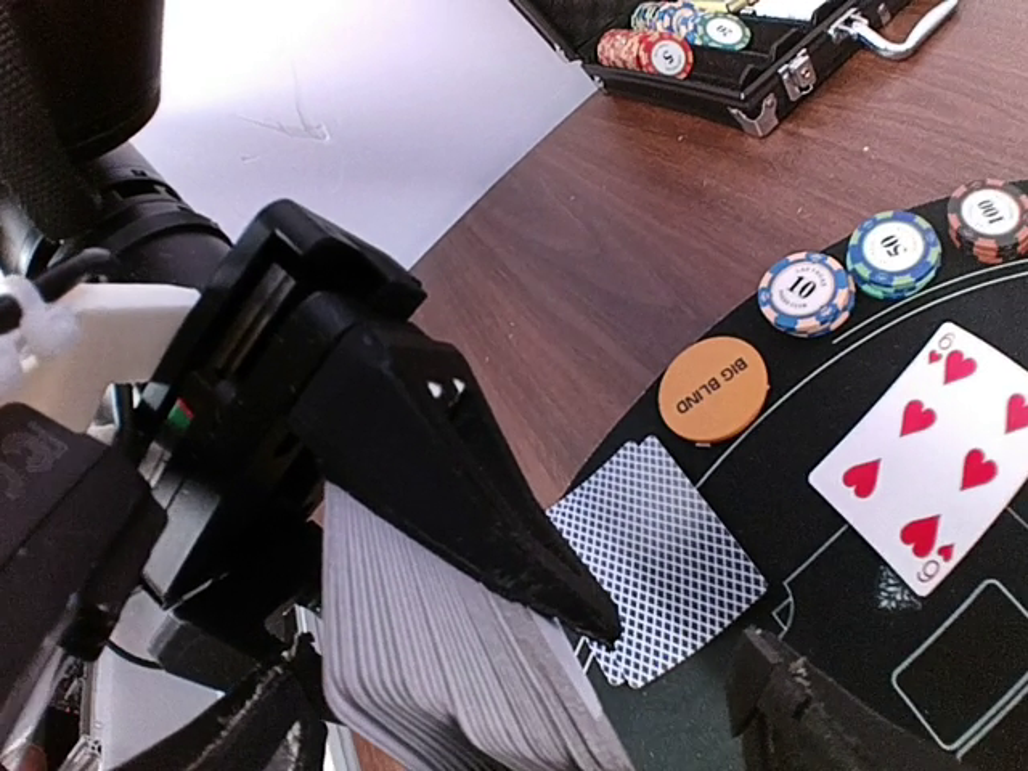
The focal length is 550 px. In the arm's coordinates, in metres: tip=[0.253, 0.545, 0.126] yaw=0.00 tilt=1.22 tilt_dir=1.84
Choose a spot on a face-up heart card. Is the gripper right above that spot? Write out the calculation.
Face-up heart card: pixel (929, 466)
Spot straight below the gripper: (531, 672)
Offset right in the picture ≈ 0.093 m
Offset up in the picture ≈ 0.054 m
Picture right, in the arm's axes = (cos(yaw), sin(yaw)) = (cos(0.00), sin(0.00)) = (1.000, 0.000)
Picture up, in the arm's axes = (-sin(yaw), cos(yaw)) = (0.000, 1.000)
Move = offset right × picture right + offset up × picture up = 0.093 × (1.000, 0.000) + 0.054 × (0.000, 1.000) = (0.093, 0.054) m
New position = tip + move = (0.253, 0.545) + (0.093, 0.054) = (0.346, 0.599) m
Distance to move = √(0.093² + 0.054²) = 0.108 m
Lined up (within 0.02 m)? 0.108 ≥ 0.02, so no
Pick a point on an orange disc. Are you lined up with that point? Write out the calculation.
Orange disc: pixel (712, 394)
Spot straight below the gripper: (531, 672)
Offset right in the picture ≈ 0.024 m
Offset up in the picture ≈ 0.117 m
Picture right, in the arm's axes = (cos(yaw), sin(yaw)) = (cos(0.00), sin(0.00)) = (1.000, 0.000)
Picture up, in the arm's axes = (-sin(yaw), cos(yaw)) = (0.000, 1.000)
Move = offset right × picture right + offset up × picture up = 0.024 × (1.000, 0.000) + 0.117 × (0.000, 1.000) = (0.024, 0.117) m
New position = tip + move = (0.253, 0.545) + (0.024, 0.117) = (0.277, 0.662) m
Distance to move = √(0.024² + 0.117²) = 0.119 m
Lined up (within 0.02 m)? 0.119 ≥ 0.02, so no
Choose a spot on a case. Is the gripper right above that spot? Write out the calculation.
Case: pixel (747, 89)
Spot straight below the gripper: (531, 672)
Offset right in the picture ≈ 0.111 m
Offset up in the picture ≈ 0.272 m
Picture right, in the arm's axes = (cos(yaw), sin(yaw)) = (cos(0.00), sin(0.00)) = (1.000, 0.000)
Picture up, in the arm's axes = (-sin(yaw), cos(yaw)) = (0.000, 1.000)
Move = offset right × picture right + offset up × picture up = 0.111 × (1.000, 0.000) + 0.272 × (0.000, 1.000) = (0.111, 0.272) m
New position = tip + move = (0.253, 0.545) + (0.111, 0.272) = (0.364, 0.817) m
Distance to move = √(0.111² + 0.272²) = 0.294 m
Lined up (within 0.02 m)? 0.294 ≥ 0.02, so no
